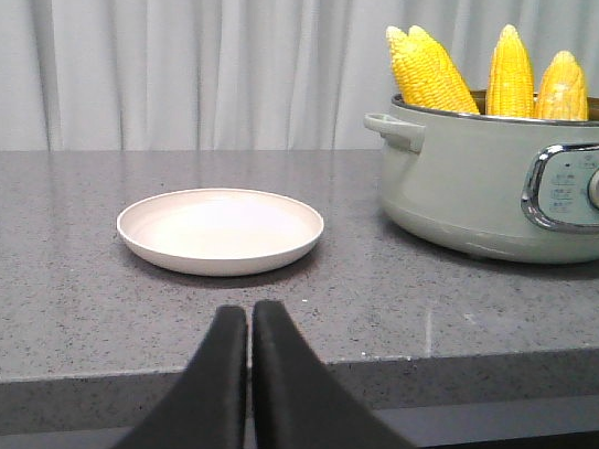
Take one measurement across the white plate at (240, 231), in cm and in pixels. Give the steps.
Actual size ≈ 19.0 cm
Opposite edges: (119, 231), (321, 231)
Size in pixels = 321 - 119 = 202 px
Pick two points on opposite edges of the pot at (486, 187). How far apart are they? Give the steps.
Actual size ≈ 12.3 cm
Opposite edges: (486, 256), (488, 116)
Size in pixels = √((488 - 486)² + (256 - 116)²) = 140 px
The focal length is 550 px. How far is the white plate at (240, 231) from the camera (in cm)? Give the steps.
Distance from the camera = focal length × actual size / size in pixels = 550 × 19.0 / 202 = 51.7 cm
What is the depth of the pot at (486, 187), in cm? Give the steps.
Distance from the camera = focal length × actual size / size in pixels = 550 × 12.3 / 140 = 48.3 cm
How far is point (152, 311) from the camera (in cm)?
41.4
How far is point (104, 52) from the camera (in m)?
0.891
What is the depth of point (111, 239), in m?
0.550
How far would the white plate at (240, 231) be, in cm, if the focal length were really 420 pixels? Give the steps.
Distance from the camera = focal length × actual size / size in pixels = 420 × 19.0 / 202 = 39.5 cm
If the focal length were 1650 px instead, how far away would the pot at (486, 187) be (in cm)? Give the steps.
Distance from the camera = focal length × actual size / size in pixels = 1650 × 12.3 / 140 = 145.0 cm
